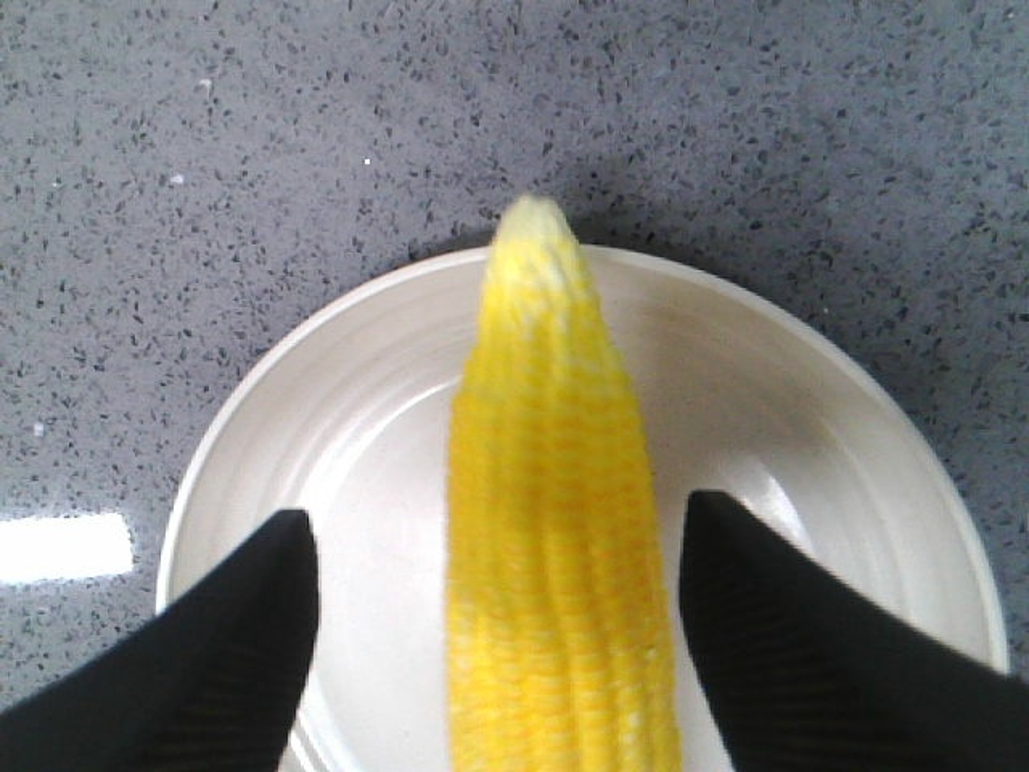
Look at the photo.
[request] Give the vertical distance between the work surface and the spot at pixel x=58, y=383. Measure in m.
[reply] 0.000 metres
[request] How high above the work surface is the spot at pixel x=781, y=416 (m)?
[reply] 0.020 metres
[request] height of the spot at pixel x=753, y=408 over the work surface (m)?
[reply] 0.018 metres
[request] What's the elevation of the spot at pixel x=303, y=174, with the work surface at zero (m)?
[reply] 0.000 metres
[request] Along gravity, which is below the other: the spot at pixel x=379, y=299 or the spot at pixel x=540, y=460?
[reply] The spot at pixel x=379, y=299
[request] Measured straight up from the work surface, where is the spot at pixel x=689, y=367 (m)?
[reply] 0.018 metres
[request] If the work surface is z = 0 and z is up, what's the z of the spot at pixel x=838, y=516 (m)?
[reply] 0.016 metres
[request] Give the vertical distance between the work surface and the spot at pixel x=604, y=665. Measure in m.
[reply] 0.074 metres
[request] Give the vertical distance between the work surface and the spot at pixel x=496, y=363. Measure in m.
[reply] 0.073 metres
